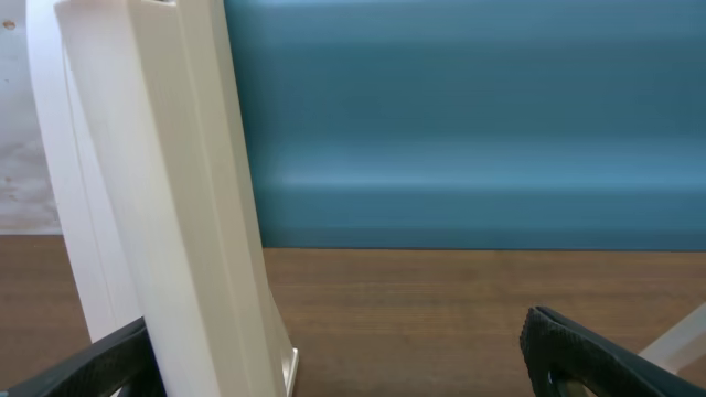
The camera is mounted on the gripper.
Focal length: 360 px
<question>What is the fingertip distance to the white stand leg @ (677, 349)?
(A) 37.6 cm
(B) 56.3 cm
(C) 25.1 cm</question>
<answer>C</answer>
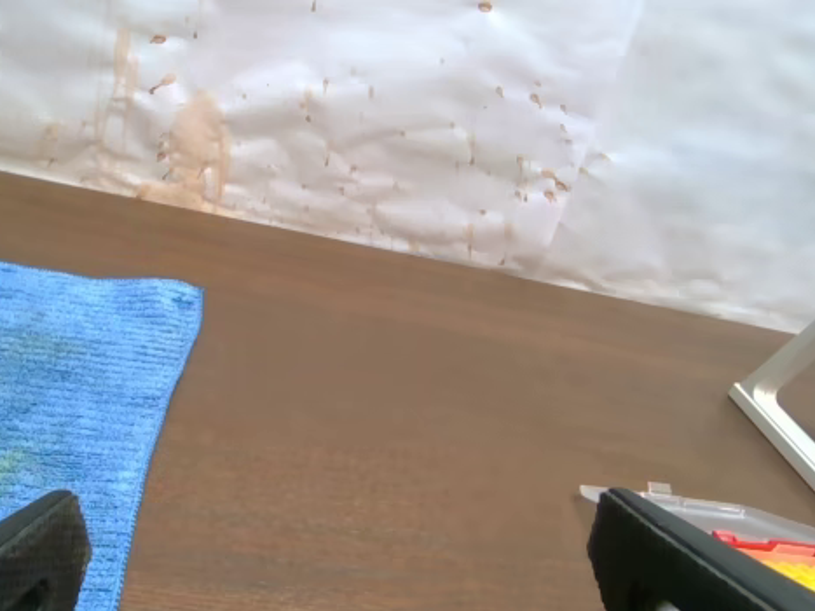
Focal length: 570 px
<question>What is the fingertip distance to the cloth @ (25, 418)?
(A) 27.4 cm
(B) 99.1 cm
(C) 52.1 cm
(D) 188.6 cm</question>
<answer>A</answer>
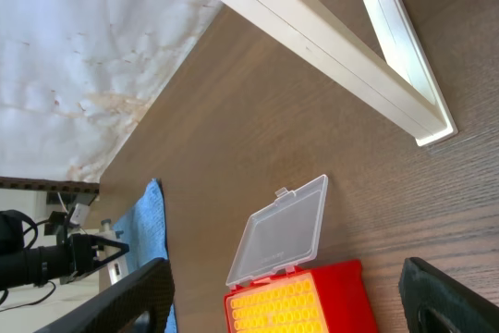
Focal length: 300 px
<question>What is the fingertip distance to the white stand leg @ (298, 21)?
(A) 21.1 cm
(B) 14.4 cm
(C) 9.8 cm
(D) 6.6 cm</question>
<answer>C</answer>
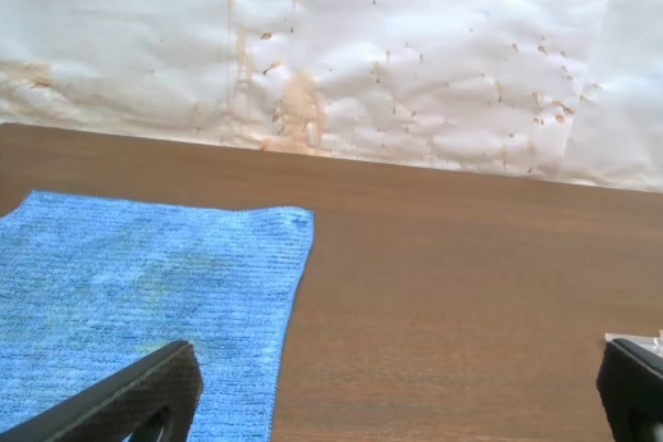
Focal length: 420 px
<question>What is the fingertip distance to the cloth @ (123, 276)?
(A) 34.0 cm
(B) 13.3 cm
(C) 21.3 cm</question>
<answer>A</answer>
